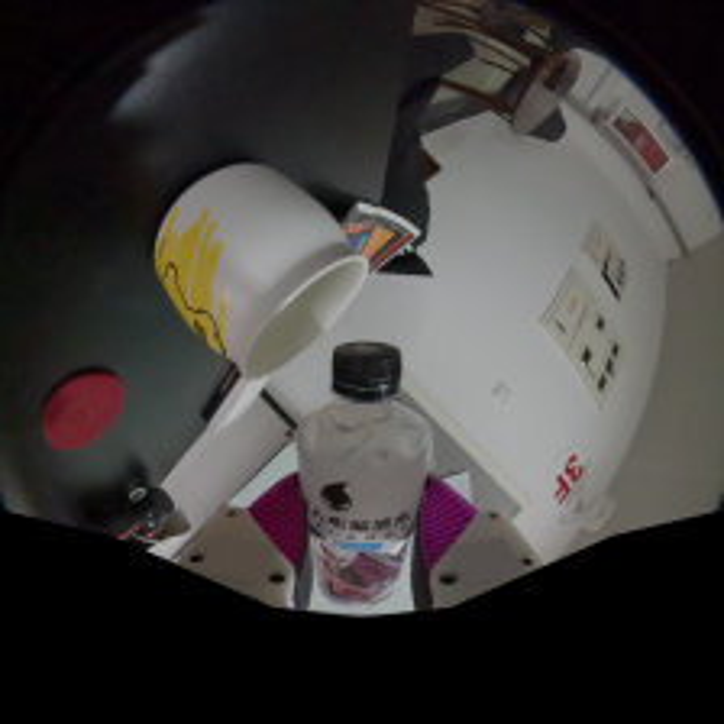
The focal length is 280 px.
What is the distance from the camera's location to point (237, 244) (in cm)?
8.8

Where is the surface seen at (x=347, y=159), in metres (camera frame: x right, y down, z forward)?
(-0.011, -0.151, 0.172)

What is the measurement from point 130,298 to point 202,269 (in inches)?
2.86

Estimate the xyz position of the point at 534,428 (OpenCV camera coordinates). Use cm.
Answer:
(87.3, 34.0, 121.0)

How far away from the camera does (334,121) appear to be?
0.124 metres

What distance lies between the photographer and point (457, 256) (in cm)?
127.2

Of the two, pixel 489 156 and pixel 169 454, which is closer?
pixel 169 454

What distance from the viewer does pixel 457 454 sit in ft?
3.803

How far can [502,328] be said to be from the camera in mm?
1249

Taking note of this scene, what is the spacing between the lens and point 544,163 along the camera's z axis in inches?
56.49

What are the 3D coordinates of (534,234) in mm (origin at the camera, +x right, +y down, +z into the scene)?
(1029, -757, 1327)

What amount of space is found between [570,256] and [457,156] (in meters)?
0.961

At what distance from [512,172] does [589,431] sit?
1.740 meters

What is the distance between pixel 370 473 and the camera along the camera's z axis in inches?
3.79

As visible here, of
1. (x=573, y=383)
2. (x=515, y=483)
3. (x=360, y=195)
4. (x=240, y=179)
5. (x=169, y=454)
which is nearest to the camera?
(x=240, y=179)

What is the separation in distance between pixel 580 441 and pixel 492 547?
171.9 cm

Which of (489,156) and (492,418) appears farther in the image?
(489,156)

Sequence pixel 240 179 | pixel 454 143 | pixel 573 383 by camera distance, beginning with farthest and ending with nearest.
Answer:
pixel 454 143
pixel 573 383
pixel 240 179

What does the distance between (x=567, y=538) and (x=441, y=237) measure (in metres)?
2.011

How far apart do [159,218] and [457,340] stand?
125.0 centimetres

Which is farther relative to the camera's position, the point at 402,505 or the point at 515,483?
the point at 515,483

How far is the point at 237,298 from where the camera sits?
0.092 metres

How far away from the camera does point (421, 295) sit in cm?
123.9
